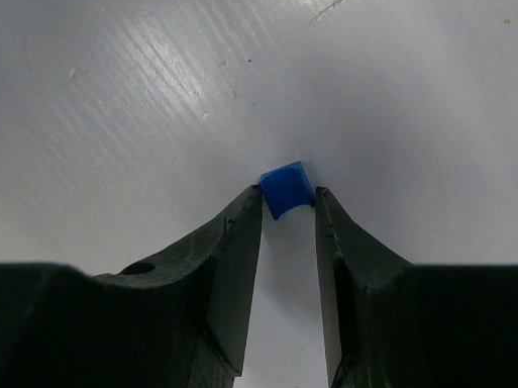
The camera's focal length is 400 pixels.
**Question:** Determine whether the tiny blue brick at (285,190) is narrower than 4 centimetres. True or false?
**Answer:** true

